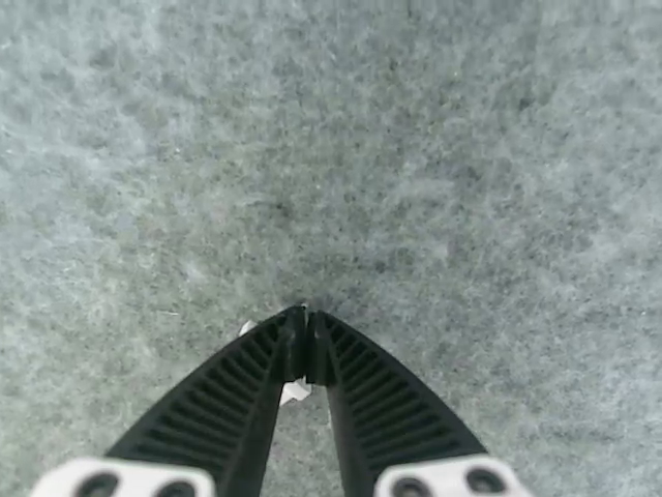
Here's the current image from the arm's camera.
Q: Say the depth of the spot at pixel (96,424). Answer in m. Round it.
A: 0.14
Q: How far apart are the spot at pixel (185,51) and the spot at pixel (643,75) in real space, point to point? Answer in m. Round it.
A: 0.12
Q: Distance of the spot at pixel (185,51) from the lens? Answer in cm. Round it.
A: 12
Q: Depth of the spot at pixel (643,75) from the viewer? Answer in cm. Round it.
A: 12
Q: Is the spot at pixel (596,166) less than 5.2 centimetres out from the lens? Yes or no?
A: no
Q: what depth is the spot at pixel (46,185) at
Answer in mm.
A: 126
